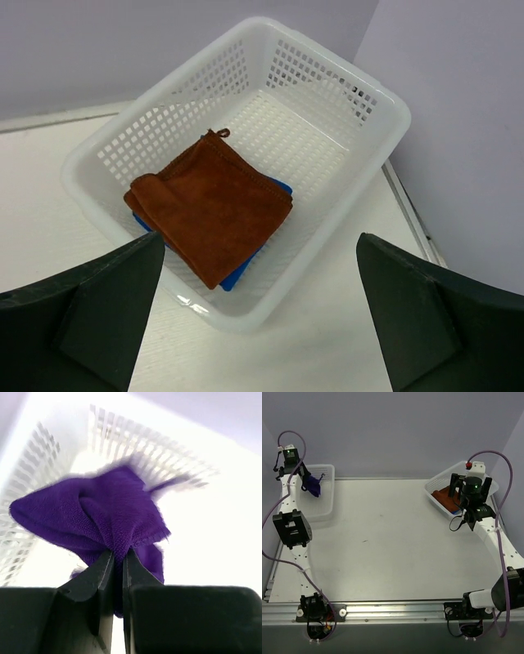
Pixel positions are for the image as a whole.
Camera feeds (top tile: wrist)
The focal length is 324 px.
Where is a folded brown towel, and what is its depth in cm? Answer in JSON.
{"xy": [214, 204], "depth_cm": 37.8}
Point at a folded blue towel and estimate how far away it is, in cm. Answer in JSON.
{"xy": [238, 273], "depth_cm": 35.2}
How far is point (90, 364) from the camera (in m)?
0.088
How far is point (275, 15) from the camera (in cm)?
45.0
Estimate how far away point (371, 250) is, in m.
0.128
